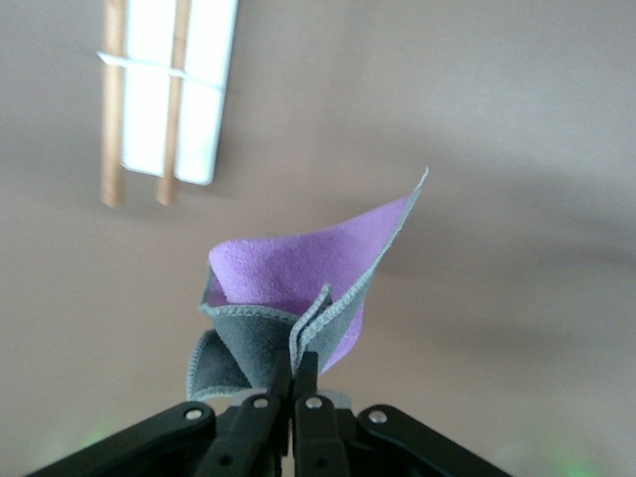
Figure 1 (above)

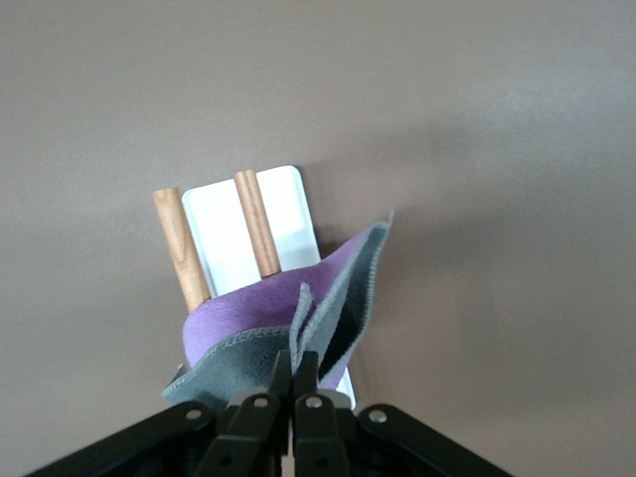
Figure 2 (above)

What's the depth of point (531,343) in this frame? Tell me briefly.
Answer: 35.9cm, roughly.
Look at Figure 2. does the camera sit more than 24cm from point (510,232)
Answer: yes
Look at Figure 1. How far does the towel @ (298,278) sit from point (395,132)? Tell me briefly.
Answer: 29.5cm
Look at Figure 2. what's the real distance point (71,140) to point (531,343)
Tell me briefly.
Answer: Roughly 45.6cm in a straight line.
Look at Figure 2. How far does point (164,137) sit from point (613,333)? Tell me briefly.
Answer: Approximately 44.5cm.
